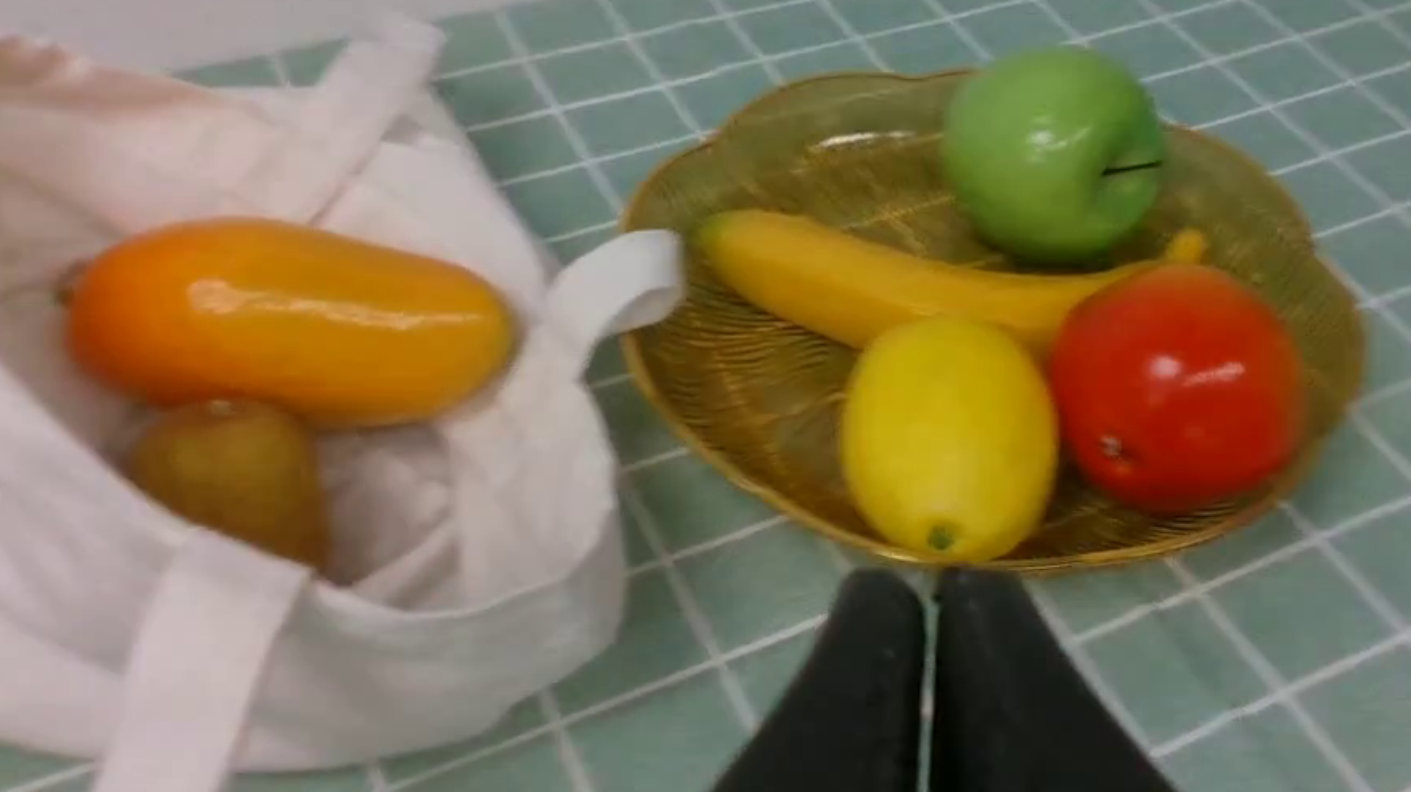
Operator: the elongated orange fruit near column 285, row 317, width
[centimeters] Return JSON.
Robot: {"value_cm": 5.0}
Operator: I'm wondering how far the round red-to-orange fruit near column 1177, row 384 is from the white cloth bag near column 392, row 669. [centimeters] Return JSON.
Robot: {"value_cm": 21.9}
